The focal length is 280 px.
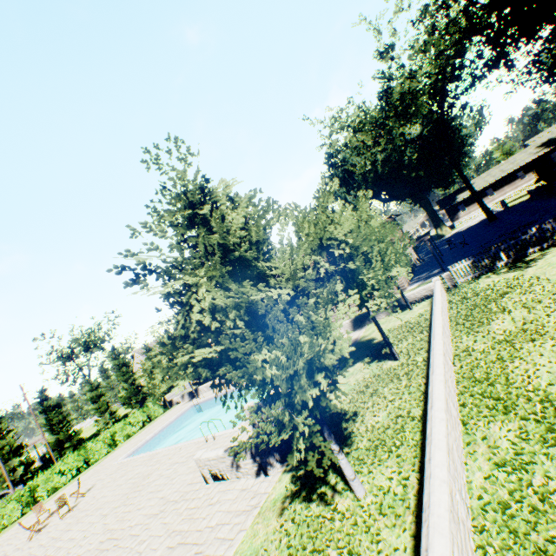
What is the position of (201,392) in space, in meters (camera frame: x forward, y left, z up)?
(30.50, 8.34, -12.53)

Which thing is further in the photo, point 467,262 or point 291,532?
point 467,262

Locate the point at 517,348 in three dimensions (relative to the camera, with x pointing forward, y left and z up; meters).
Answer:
(7.91, -6.81, -2.01)

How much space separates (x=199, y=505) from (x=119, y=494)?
838 centimetres

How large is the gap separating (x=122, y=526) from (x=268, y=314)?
11.7 meters

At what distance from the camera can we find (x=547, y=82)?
61844 millimetres

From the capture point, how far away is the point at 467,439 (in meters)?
5.89

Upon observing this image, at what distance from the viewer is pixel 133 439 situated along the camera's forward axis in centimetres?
2720

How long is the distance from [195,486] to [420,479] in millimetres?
8751

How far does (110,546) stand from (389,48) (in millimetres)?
41386

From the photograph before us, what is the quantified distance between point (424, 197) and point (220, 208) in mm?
56596

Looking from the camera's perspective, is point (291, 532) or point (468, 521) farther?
point (291, 532)

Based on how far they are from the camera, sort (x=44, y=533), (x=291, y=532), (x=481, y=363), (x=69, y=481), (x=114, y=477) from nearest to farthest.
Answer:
(x=291, y=532), (x=481, y=363), (x=44, y=533), (x=114, y=477), (x=69, y=481)

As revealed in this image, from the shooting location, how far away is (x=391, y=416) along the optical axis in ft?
26.5

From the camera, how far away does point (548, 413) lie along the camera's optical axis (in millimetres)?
5414

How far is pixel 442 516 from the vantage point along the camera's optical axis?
3842 mm

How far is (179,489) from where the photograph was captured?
11102 mm

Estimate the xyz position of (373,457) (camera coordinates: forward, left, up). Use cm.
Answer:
(689, -238, -445)

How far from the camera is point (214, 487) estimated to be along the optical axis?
9.73m

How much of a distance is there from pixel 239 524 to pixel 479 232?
37330 mm

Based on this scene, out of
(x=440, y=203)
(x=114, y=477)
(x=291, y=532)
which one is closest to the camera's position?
(x=291, y=532)

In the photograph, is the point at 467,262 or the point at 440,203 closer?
the point at 467,262

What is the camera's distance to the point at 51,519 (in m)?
16.5
